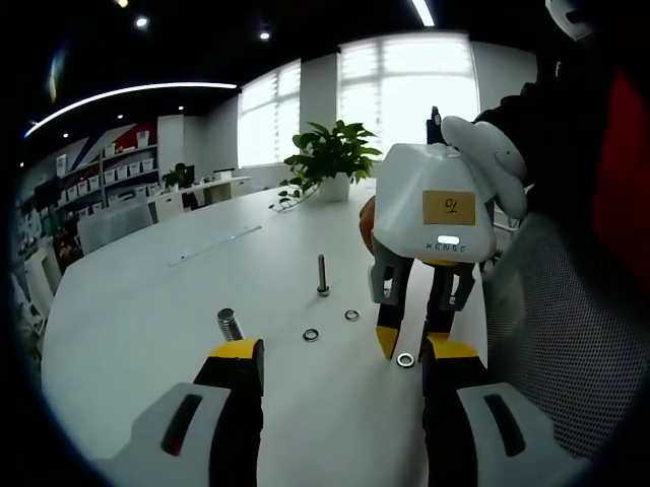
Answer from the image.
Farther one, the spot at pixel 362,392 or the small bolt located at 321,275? The small bolt located at 321,275.
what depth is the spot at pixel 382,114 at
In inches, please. Around 87 inches.
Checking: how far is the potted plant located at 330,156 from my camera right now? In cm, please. Around 84 centimetres.
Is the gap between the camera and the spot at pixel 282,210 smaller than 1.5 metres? Yes.
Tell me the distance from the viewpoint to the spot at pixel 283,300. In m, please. Around 0.29 metres.
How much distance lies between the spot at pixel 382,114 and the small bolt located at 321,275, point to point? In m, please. Around 2.61 metres.
